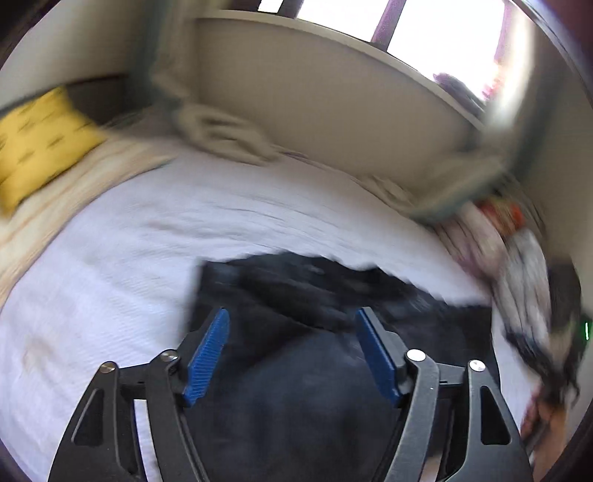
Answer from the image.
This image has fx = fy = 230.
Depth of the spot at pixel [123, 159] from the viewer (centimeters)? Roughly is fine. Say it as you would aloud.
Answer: forty-two centimetres
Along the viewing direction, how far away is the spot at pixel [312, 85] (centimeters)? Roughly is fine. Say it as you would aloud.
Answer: sixty-eight centimetres
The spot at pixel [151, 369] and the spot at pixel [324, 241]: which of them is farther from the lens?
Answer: the spot at pixel [324, 241]
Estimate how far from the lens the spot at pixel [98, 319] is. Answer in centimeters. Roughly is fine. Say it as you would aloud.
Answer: twenty-one centimetres
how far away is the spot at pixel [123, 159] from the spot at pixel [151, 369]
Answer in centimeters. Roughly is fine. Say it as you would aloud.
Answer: fifty-eight centimetres
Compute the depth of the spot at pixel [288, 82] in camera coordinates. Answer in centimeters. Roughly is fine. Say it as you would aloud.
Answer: sixty-seven centimetres
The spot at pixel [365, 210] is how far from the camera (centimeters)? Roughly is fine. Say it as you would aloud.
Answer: sixty-eight centimetres
